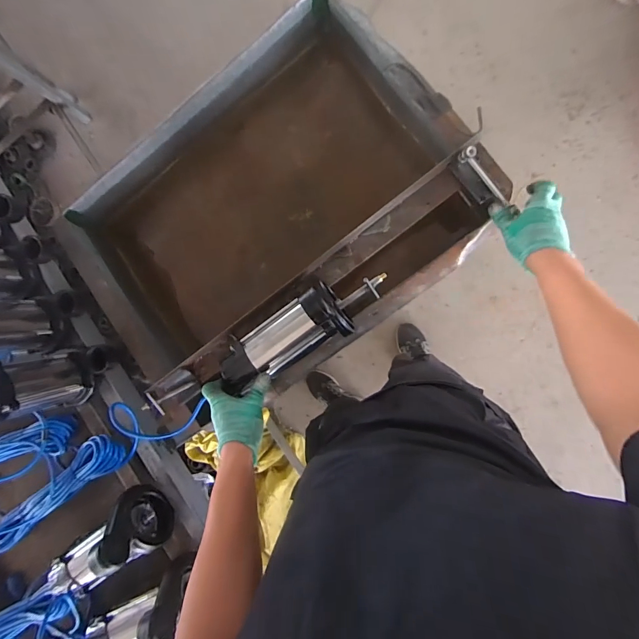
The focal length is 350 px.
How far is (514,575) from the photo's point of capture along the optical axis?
0.20 meters

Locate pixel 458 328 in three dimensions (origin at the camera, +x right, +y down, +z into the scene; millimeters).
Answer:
(524, 34, 1334)

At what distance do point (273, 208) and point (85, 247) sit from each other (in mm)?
422

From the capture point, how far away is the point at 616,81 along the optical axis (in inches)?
49.02

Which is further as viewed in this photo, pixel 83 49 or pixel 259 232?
pixel 83 49

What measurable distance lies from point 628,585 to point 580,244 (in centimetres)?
148.8

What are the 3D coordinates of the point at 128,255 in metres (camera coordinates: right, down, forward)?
(-0.472, -0.158, 0.865)

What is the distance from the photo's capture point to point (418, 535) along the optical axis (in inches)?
10.15

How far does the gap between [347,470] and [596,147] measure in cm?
152.7

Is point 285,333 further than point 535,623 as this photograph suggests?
Yes

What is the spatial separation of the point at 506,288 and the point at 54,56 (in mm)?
2088

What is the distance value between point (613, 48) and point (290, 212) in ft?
4.43

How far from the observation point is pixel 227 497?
456mm

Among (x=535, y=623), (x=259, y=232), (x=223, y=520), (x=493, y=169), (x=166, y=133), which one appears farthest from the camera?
(x=259, y=232)

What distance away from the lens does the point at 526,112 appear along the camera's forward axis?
4.335 ft

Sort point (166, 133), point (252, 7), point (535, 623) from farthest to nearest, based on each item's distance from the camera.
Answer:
point (252, 7), point (166, 133), point (535, 623)

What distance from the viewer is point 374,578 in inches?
9.60

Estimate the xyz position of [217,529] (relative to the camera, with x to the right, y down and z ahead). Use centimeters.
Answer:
(-12.6, 25.8, 43.5)

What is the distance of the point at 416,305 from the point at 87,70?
5.848ft

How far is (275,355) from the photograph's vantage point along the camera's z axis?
595 millimetres

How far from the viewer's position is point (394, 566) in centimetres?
24.4

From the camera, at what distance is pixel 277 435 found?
1.33 m

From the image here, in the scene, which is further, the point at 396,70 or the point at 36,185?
the point at 36,185
